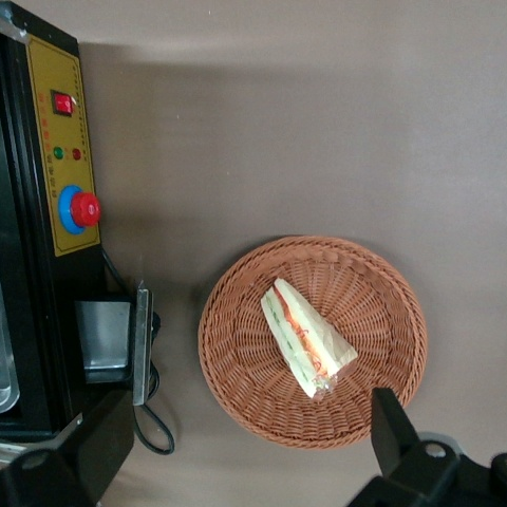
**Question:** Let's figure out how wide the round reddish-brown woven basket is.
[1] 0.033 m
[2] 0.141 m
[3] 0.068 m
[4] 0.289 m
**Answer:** 4

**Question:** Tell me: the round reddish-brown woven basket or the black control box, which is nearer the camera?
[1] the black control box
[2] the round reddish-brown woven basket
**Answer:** 1

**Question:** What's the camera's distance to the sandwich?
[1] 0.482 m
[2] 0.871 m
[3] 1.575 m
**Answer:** 1

